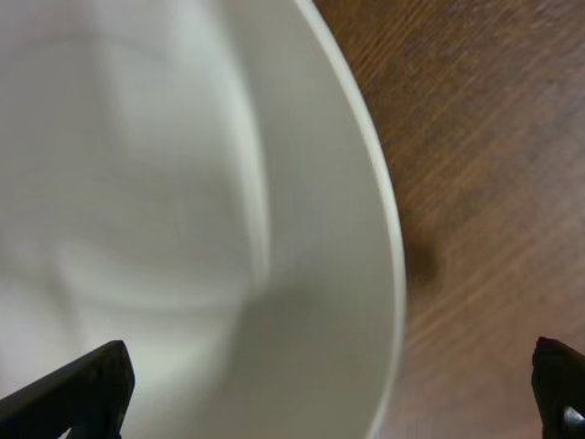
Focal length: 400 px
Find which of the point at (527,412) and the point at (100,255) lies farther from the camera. The point at (100,255) is further.
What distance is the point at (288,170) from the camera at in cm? The depth is 12.0 cm.
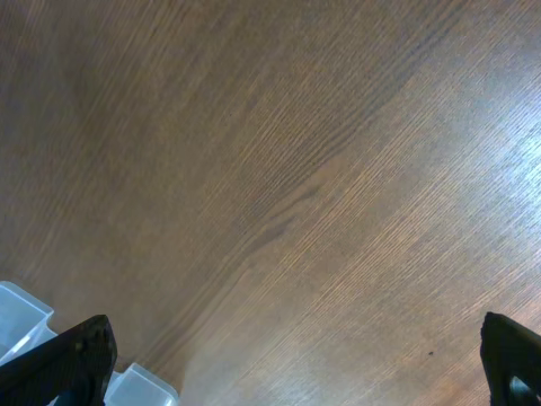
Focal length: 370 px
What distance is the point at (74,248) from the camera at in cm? The depth is 38.1 cm.
